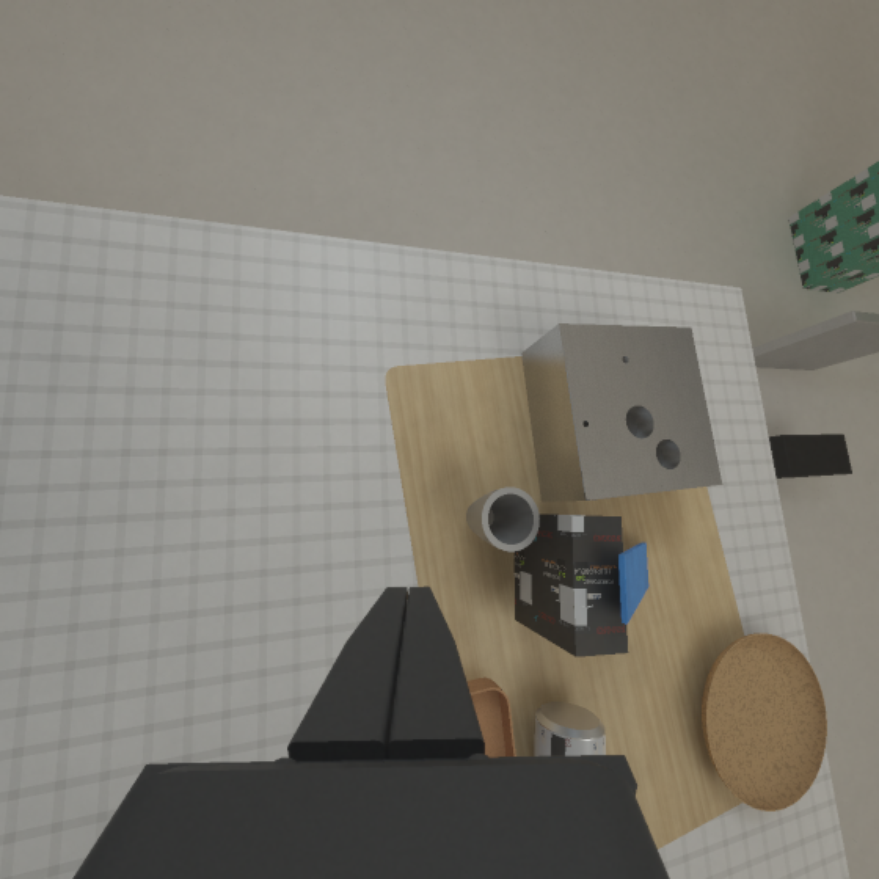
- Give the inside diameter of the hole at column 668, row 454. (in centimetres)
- Approx. 2.6 cm.
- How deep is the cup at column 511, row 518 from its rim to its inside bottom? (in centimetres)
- Approx. 5.7 cm.
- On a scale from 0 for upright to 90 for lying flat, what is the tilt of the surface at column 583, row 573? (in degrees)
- Approx. 90°.
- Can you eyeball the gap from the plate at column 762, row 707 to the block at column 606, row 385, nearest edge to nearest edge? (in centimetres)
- Approx. 15.6 cm.
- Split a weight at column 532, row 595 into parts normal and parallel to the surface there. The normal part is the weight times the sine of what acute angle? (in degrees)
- Approx. 0°.
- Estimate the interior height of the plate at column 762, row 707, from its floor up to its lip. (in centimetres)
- Approx. 1.7 cm.
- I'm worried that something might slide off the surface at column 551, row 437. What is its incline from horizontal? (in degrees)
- Approx. 90°.
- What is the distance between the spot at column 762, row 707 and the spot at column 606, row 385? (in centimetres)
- Approx. 36.8 cm.
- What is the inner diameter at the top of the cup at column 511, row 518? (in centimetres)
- Approx. 3.7 cm.
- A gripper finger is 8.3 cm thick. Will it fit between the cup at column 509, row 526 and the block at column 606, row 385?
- No.
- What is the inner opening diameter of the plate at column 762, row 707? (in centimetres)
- Approx. 14.9 cm.
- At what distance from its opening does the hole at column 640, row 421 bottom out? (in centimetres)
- Approx. 1.9 cm.
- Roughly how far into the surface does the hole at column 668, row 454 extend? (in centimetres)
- Approx. 1.8 cm.
